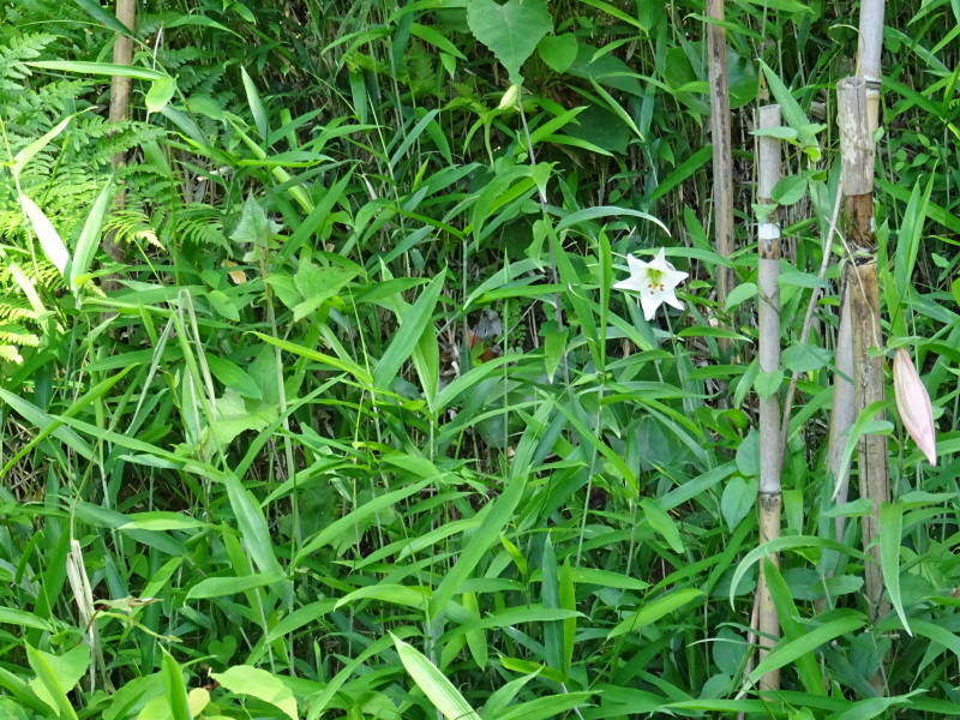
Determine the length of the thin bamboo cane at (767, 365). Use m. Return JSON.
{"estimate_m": 0.76}
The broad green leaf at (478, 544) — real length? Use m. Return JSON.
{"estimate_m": 0.22}
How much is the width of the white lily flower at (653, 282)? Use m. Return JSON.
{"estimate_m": 0.10}
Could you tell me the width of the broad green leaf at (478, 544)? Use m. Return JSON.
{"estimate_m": 0.03}
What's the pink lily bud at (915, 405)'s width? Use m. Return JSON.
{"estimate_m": 0.04}
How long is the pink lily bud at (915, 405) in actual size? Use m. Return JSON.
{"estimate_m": 0.14}
